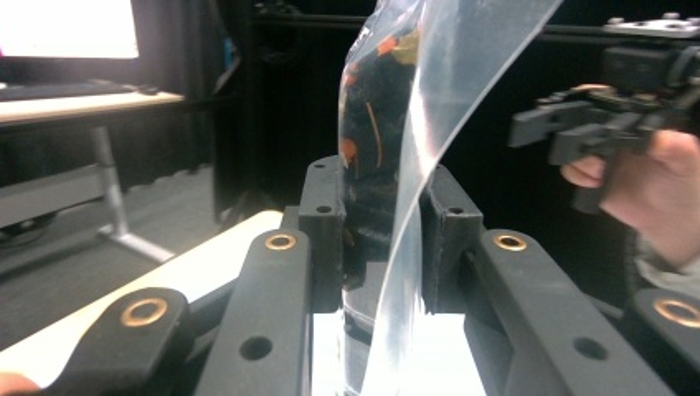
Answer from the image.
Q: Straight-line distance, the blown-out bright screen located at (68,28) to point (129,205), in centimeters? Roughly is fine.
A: 100 cm.
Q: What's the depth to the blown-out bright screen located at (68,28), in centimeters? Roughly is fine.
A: 130 cm.
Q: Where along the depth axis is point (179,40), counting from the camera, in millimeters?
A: 2108 mm.
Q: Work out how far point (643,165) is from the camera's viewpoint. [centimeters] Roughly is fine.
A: 31 cm.
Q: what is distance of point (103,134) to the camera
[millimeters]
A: 1484 mm.
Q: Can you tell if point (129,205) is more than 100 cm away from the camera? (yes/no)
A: Yes.
